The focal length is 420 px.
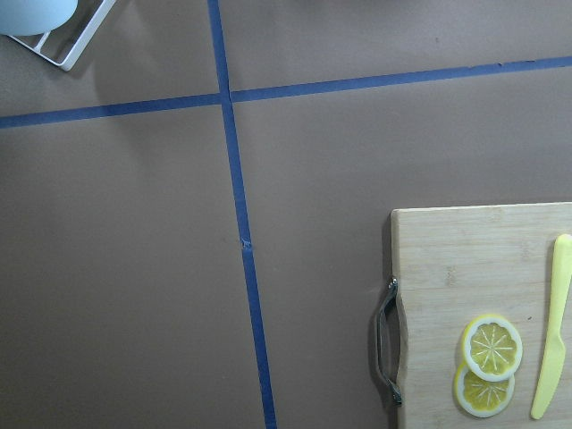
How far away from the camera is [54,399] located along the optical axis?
1.181ft

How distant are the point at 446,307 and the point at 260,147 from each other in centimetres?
22.4

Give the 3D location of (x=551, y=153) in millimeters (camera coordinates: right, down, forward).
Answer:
(260, -62, 406)

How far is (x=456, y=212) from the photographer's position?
0.382 meters

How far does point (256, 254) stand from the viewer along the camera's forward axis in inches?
14.87

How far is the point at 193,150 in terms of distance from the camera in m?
0.373

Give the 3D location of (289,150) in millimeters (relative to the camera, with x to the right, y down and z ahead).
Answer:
(2, -61, 381)

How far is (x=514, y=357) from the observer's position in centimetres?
38.2

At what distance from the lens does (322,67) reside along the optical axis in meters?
0.384

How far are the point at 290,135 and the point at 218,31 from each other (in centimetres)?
11.3

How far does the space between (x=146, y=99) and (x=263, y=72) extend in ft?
0.352

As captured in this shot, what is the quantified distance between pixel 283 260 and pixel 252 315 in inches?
2.24

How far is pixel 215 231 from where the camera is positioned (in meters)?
0.374

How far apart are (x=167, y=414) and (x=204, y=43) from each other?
0.333 m

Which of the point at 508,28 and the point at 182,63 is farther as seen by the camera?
the point at 508,28

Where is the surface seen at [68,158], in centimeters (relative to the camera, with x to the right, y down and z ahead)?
(-19.0, -5.1, 36.2)

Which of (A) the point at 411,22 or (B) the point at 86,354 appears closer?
(B) the point at 86,354

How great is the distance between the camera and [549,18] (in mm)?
406

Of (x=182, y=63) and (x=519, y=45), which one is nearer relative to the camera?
(x=182, y=63)

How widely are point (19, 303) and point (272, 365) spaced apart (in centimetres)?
22.7

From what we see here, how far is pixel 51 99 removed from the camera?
36.1 cm
